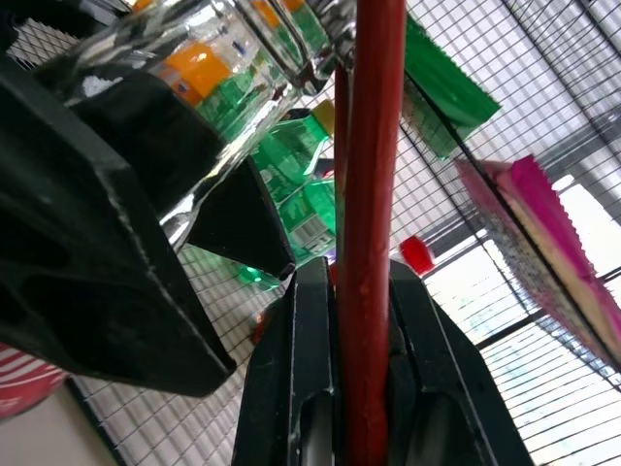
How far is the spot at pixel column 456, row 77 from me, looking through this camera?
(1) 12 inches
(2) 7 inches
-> 2
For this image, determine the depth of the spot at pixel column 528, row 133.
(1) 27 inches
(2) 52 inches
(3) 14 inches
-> 1
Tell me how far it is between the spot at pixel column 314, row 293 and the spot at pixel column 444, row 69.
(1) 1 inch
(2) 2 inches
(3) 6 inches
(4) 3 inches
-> 3
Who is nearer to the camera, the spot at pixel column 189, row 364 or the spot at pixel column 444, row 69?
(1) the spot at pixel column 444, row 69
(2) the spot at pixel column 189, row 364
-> 2
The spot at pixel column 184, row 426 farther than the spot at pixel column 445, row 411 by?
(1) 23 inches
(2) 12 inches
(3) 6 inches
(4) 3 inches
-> 3
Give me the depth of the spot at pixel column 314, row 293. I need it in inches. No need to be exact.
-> 3 inches
